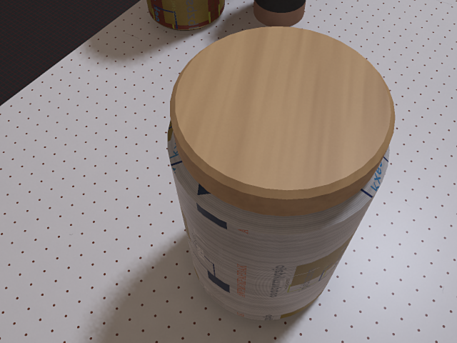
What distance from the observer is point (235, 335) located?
23.9cm

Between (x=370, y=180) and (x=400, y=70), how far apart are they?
22.4cm

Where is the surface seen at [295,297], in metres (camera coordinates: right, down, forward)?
(0.031, 0.059, 0.208)

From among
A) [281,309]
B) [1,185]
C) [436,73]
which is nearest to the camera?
[281,309]

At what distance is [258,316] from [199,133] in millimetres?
129

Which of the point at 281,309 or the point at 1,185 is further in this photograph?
the point at 1,185

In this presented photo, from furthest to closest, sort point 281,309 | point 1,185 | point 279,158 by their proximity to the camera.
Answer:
point 1,185
point 281,309
point 279,158

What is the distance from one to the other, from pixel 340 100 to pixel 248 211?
4.8 centimetres

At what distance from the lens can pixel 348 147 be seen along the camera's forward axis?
0.138m

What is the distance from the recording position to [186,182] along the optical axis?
154mm

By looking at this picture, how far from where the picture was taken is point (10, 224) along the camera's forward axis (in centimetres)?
27.6

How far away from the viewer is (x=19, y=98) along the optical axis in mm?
332

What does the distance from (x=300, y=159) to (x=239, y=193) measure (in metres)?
0.021

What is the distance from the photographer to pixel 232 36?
0.545 ft

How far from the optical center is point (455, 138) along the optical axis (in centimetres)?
30.6

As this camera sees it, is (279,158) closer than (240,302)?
Yes

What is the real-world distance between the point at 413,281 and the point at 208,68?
7.02 inches

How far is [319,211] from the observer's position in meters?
0.144

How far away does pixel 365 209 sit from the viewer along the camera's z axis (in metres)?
0.157

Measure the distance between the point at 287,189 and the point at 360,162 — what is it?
2.5 centimetres

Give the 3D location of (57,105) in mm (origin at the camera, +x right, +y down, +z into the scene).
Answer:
(-127, -49, 328)

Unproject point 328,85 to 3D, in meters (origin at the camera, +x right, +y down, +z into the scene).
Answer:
(0.034, -0.030, 0.152)
